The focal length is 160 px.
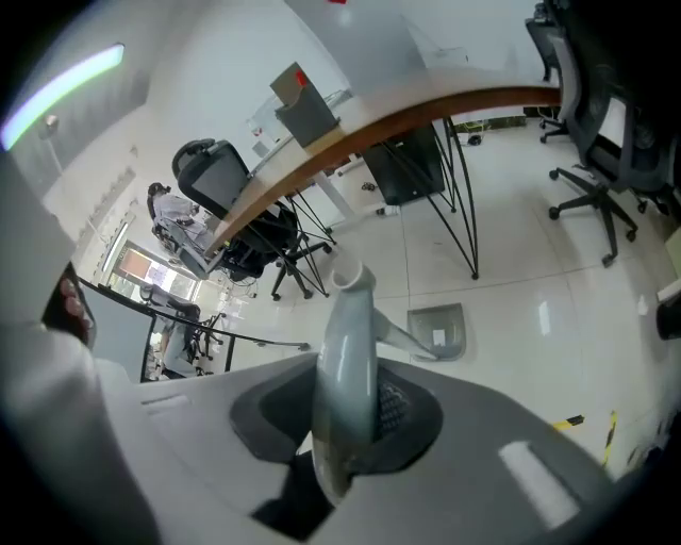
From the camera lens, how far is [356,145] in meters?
0.187

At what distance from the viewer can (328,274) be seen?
1169 mm

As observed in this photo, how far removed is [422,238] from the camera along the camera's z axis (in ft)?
2.881

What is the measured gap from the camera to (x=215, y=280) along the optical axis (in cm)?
263.7

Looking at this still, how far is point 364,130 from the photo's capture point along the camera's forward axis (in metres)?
0.169

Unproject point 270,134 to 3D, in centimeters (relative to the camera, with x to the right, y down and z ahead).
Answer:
(-41.5, -81.1, 72.1)

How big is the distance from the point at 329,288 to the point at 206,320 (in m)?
2.109

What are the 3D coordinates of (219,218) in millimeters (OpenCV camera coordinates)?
(-565, -253, 618)

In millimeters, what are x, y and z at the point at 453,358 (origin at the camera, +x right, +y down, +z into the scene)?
(472, 358, 553)

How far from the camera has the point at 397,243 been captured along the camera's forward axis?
961mm

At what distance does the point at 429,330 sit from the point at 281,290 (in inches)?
47.46

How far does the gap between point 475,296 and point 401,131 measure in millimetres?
748

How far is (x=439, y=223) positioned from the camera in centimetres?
85.7

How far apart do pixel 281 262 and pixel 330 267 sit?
58.5 cm

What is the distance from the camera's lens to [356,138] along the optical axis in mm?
180

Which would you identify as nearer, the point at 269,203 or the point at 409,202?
the point at 269,203

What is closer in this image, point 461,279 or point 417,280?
point 461,279

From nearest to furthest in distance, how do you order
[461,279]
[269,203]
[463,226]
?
[269,203], [461,279], [463,226]

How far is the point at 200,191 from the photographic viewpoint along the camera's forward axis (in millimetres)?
504

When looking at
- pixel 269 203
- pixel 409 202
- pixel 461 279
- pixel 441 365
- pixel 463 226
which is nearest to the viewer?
pixel 269 203

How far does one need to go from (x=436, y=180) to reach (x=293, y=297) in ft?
4.403

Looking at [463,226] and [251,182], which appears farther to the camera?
[463,226]

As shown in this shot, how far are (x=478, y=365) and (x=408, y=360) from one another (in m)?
0.305
